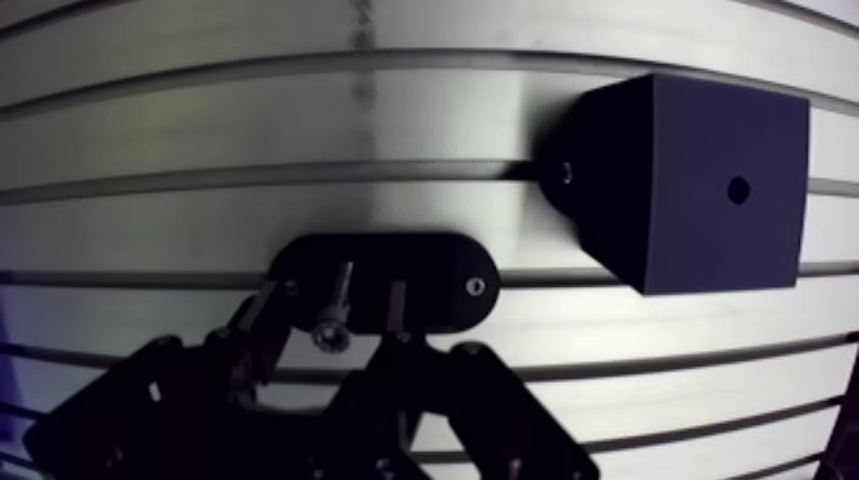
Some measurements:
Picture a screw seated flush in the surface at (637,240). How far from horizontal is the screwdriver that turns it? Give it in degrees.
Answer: 3
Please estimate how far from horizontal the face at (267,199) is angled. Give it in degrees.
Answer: 0
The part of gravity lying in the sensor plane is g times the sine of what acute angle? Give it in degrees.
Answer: 12
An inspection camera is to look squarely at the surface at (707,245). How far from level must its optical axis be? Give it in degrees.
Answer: 89
